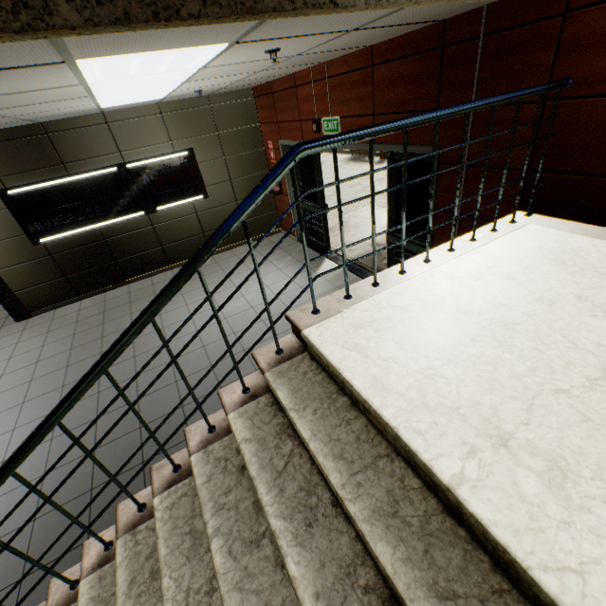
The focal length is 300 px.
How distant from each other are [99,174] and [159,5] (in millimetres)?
6181

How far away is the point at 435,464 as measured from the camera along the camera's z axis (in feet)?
3.57

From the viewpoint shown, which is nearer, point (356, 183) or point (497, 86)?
point (497, 86)

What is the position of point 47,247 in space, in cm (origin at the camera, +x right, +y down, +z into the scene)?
(-511, -112, 608)

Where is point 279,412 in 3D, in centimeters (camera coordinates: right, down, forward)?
(-14, 65, 180)

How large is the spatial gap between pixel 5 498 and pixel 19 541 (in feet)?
2.07

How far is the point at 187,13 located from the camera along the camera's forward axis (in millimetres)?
1089

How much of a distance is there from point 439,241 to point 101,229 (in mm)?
6536

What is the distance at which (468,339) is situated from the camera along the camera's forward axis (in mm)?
1560

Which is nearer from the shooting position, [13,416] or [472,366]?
[472,366]

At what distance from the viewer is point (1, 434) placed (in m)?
3.87

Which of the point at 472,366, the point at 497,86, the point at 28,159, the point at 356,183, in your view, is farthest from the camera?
the point at 356,183

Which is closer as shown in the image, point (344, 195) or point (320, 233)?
point (320, 233)

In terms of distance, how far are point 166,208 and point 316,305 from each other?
6030 mm

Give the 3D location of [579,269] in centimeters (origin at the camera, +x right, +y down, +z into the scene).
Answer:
(174, -21, 191)

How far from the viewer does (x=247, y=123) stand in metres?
6.84

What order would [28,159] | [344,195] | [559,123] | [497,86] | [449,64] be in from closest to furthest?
1. [559,123]
2. [497,86]
3. [449,64]
4. [28,159]
5. [344,195]

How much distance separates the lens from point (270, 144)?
6.85 metres

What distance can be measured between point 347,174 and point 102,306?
13.2 metres

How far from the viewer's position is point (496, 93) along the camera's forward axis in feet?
8.45

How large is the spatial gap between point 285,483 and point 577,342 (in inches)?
60.5

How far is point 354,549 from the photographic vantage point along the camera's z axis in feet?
3.95

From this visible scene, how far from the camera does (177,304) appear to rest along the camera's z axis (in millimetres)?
5918
